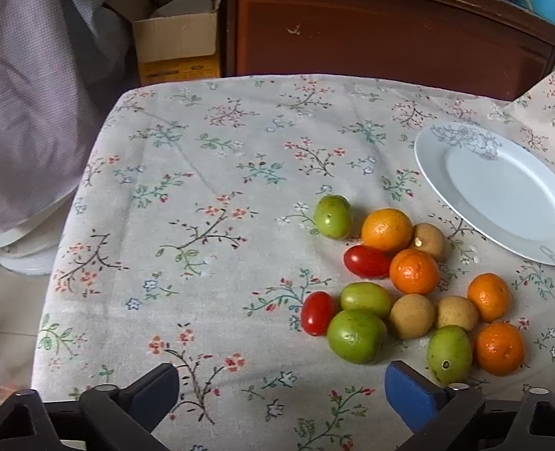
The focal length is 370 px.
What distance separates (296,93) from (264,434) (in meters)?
0.35

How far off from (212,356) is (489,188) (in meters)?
0.29

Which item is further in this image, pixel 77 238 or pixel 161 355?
pixel 77 238

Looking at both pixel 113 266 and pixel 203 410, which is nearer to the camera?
pixel 203 410

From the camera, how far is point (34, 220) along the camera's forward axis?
1.690 ft

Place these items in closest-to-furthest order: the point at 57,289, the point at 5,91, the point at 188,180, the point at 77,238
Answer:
the point at 57,289, the point at 77,238, the point at 188,180, the point at 5,91

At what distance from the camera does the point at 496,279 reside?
0.21 metres

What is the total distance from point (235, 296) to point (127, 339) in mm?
70

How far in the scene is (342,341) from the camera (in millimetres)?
182

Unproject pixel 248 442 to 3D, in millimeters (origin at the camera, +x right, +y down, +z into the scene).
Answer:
(-15, 105, 158)

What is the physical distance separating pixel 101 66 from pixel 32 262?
375 millimetres

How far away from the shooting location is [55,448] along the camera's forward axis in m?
0.06

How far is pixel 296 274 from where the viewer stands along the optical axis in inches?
9.24

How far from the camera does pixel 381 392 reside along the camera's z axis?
18.0 cm

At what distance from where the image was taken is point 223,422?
164 millimetres

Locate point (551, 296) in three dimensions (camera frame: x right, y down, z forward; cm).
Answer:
(22.2, 4.9, 23.5)

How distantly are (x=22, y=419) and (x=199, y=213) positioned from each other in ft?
0.67

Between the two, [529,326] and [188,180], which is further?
[188,180]

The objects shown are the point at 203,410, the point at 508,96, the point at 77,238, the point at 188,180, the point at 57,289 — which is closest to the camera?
the point at 203,410

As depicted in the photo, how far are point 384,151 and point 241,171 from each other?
14.1 centimetres

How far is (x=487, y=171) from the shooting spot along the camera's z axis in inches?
13.23

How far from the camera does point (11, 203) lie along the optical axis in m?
0.46

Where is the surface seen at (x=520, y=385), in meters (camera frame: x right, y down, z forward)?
(0.155, 0.096, 0.182)
